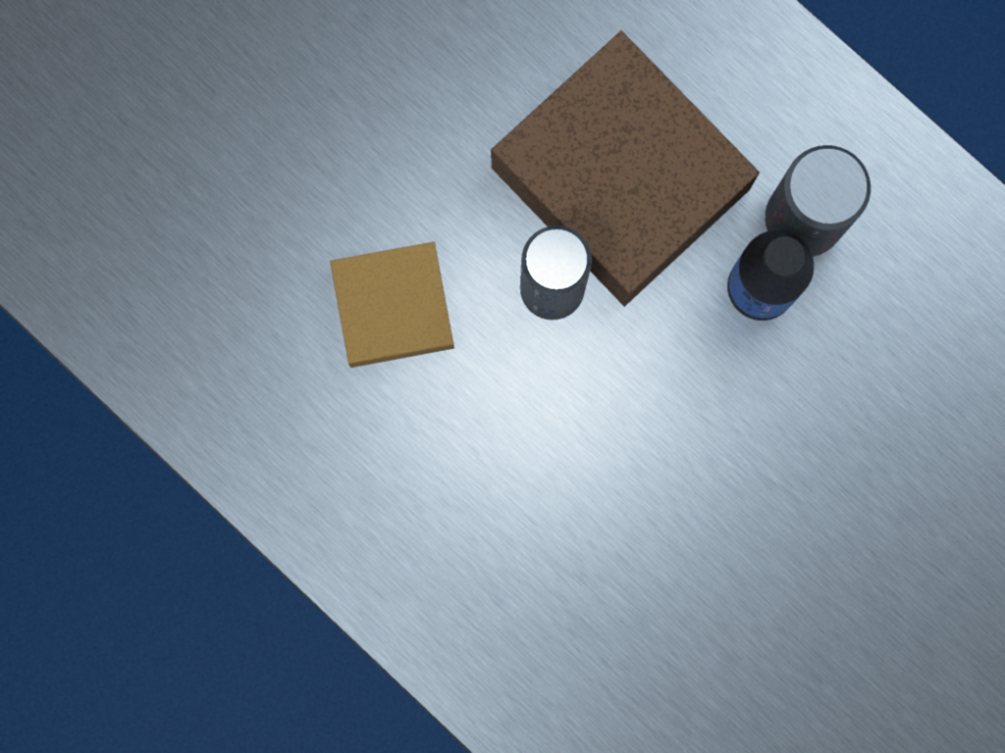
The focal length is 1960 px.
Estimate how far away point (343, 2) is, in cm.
163.1
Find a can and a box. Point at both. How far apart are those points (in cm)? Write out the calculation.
Can: pixel (819, 197), depth ≈ 148.6 cm
Box: pixel (623, 166), depth ≈ 154.5 cm
Difference in the image plane ≈ 14.8 cm
Depth difference = 154.5 - 148.6 = 5.9 cm
Straight-line distance = √(difference in the image plane² + depth difference²) = √(14.8² + 5.9²) = 15.9 cm
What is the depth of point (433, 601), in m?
1.569
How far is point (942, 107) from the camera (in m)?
2.490
